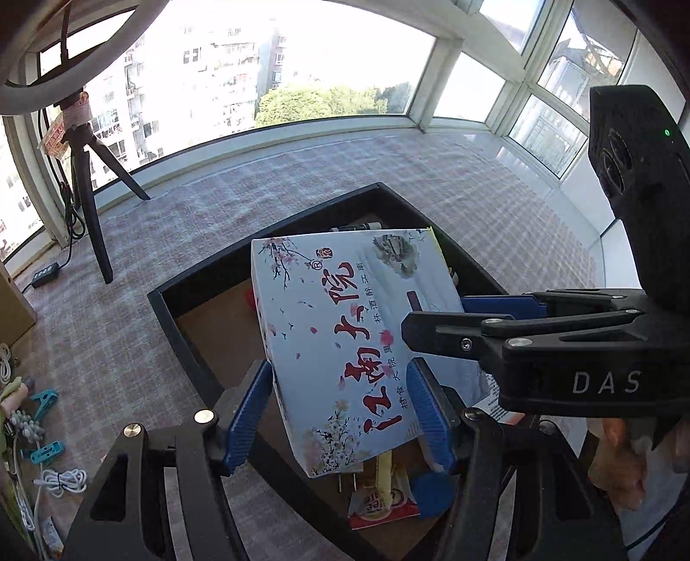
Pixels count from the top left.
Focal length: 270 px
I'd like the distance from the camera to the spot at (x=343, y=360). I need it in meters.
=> 0.114 meters.
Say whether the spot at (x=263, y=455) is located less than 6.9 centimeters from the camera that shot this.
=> No
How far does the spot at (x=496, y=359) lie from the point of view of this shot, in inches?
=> Approximately 2.5 inches.
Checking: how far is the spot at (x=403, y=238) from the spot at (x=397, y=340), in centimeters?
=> My estimate is 6.4 centimeters.
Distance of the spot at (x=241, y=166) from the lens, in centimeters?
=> The depth is 37.6 centimeters.
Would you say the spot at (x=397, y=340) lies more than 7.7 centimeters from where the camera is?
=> Yes
